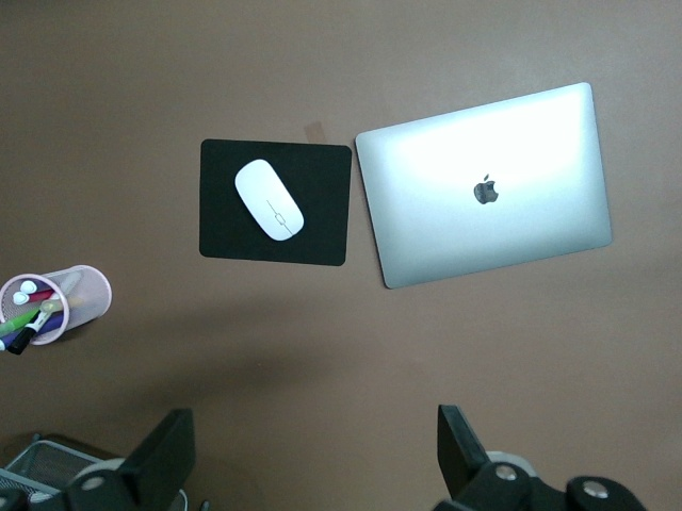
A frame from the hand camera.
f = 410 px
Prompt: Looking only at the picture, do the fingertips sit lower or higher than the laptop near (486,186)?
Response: lower

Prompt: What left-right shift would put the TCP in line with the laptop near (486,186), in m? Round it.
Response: 0.19 metres right

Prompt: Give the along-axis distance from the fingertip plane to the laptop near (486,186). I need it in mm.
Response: approximately 385 millimetres

